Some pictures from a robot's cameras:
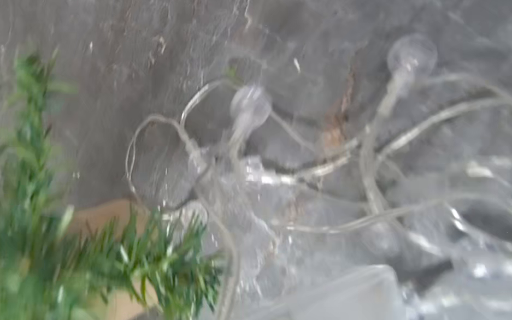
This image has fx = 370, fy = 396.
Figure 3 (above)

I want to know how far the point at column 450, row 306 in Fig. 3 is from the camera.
17.1 cm or so.

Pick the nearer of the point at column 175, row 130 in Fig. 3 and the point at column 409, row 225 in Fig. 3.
The point at column 409, row 225 in Fig. 3.

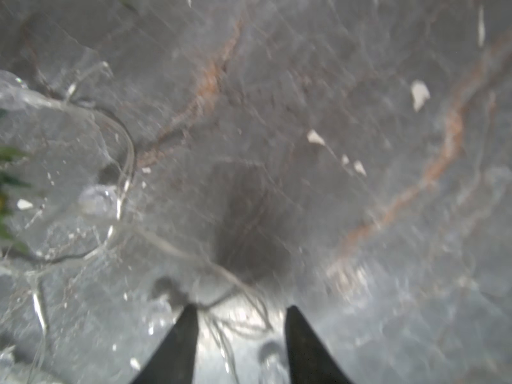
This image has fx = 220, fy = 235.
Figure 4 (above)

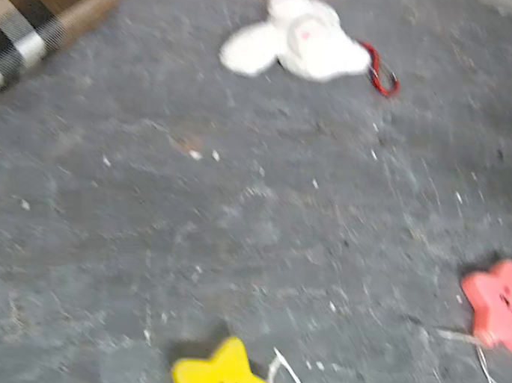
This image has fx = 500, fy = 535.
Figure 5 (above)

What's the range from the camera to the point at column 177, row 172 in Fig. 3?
Approximately 24.4 cm.

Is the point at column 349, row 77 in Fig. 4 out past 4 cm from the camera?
Yes

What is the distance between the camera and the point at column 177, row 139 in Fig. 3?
Depth: 23.9 cm.

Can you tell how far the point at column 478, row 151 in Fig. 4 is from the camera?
The camera is 10.1 cm from the point at column 478, row 151 in Fig. 4.

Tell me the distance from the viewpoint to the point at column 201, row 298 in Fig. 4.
About 11.3 cm.

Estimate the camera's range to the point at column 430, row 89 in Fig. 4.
The depth is 9.9 cm.

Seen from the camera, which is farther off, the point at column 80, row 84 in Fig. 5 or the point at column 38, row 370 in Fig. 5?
the point at column 80, row 84 in Fig. 5

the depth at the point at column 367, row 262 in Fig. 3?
The camera is 18.6 cm from the point at column 367, row 262 in Fig. 3.

